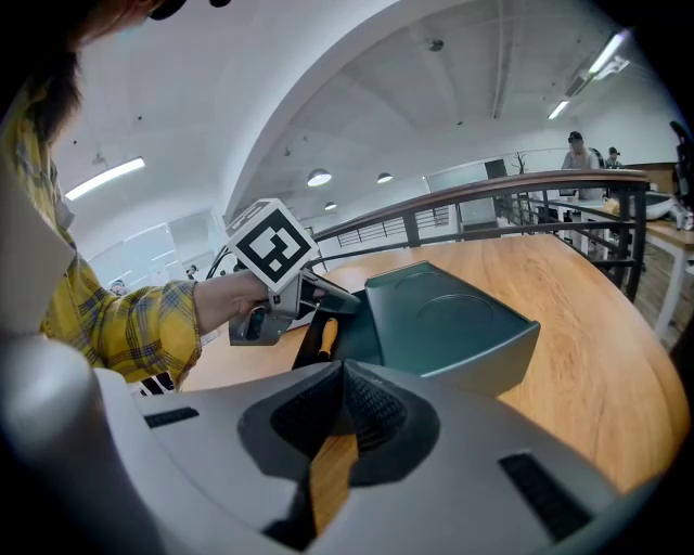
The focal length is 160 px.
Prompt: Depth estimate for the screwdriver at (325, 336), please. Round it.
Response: 29 cm

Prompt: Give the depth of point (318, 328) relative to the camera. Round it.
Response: 29 cm

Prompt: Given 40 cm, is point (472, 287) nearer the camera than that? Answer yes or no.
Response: yes

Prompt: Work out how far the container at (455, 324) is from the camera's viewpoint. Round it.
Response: 14 cm

